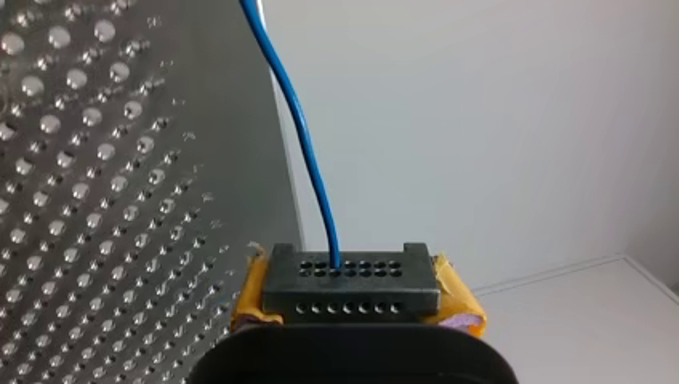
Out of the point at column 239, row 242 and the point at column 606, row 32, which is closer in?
The point at column 239, row 242.
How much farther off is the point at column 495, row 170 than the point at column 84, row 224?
89.2 cm.
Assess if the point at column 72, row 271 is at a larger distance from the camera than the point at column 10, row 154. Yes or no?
Yes.
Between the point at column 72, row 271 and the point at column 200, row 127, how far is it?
12.0 cm.
